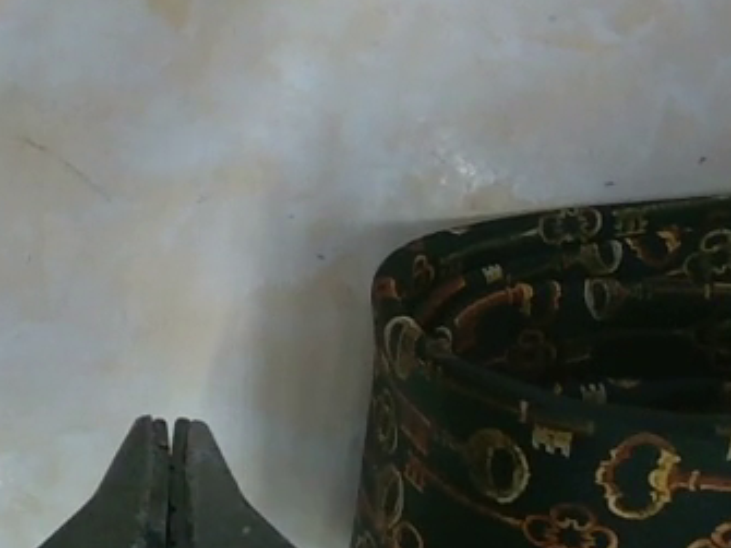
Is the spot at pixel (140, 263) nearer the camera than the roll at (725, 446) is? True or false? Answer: false
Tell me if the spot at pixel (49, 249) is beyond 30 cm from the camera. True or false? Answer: false
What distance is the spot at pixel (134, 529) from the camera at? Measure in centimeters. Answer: Roughly 8.2 cm.
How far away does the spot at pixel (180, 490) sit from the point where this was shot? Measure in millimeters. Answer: Somewhere near 95 mm.
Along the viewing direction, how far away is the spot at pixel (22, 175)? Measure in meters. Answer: About 0.162 m.
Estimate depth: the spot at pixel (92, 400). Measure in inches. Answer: It's 7.0 in away.
